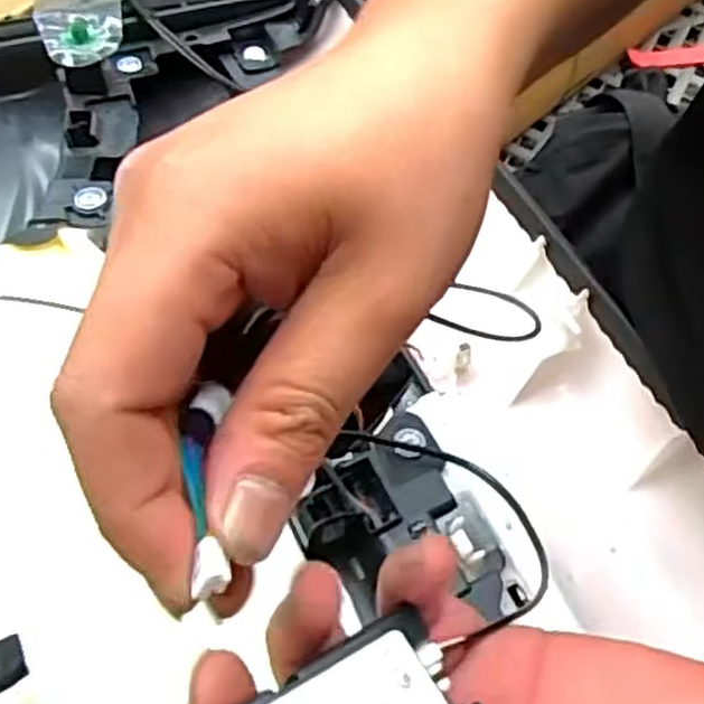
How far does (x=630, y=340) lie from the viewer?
36.0 centimetres

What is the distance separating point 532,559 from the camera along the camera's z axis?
1.104 feet

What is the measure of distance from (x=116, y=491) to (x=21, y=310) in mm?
218

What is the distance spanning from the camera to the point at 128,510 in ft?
0.557

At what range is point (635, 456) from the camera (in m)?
0.362

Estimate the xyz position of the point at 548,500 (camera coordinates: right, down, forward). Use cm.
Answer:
(9.2, 6.8, 38.3)

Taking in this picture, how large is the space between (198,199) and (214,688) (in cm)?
10.8

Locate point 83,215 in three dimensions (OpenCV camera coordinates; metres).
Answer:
(-0.126, -0.066, 0.402)

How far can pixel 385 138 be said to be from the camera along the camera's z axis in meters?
0.178

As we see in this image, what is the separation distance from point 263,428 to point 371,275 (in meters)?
0.039

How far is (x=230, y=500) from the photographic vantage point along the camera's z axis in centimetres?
17.7

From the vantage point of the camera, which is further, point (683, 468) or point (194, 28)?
point (194, 28)

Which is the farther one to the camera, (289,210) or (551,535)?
(551,535)

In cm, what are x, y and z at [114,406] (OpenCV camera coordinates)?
(-4.4, 0.9, 16.5)

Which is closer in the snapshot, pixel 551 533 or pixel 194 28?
pixel 551 533

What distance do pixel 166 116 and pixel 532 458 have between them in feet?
0.963

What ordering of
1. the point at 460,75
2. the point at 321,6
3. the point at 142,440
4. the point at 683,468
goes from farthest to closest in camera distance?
the point at 321,6 > the point at 683,468 > the point at 460,75 > the point at 142,440

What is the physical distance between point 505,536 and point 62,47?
34.7 cm

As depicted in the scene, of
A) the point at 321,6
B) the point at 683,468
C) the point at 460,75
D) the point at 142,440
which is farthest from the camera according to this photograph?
the point at 321,6

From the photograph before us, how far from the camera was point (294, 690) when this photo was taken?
0.196 meters

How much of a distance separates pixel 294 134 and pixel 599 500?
0.260m

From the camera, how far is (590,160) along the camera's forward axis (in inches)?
17.55

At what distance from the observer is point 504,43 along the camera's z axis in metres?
0.201
